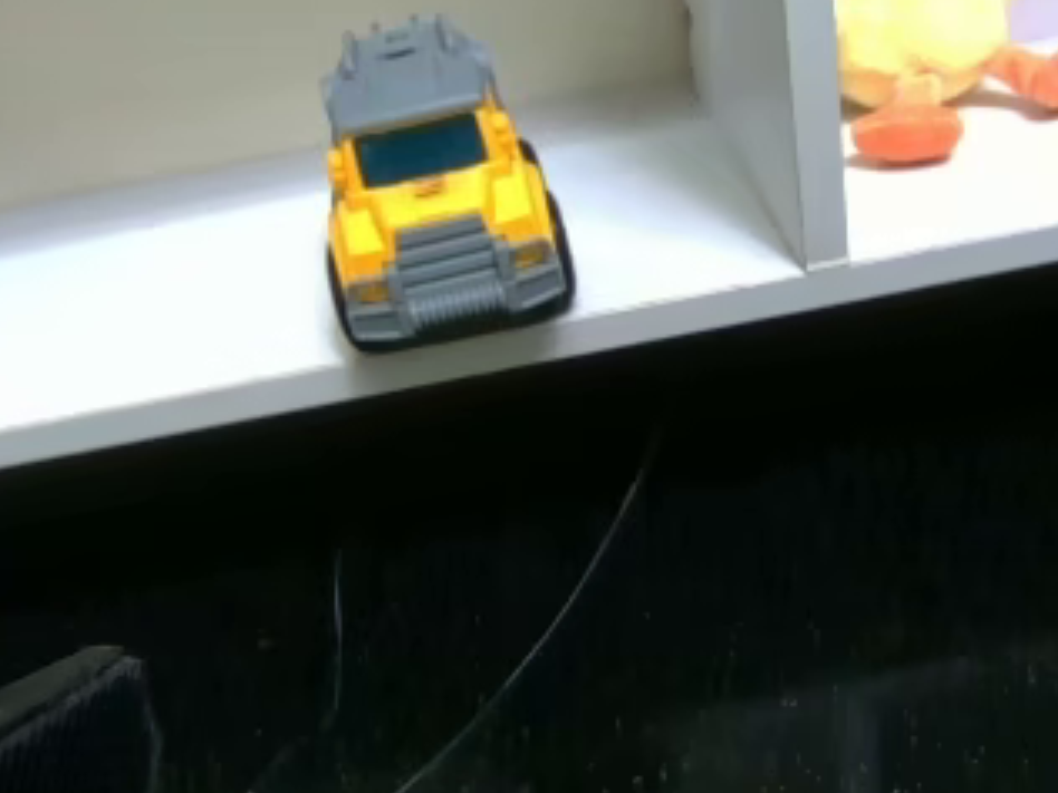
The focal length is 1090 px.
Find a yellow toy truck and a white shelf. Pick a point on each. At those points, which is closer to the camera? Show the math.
Yellow toy truck: at (440, 182), depth ≈ 27.6 cm
White shelf: at (169, 349), depth ≈ 32.1 cm
Comparison: 27.6 < 32.1
Closer to the camera: yellow toy truck
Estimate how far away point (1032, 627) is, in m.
0.304
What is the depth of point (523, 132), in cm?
43.6
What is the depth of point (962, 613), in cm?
31.2
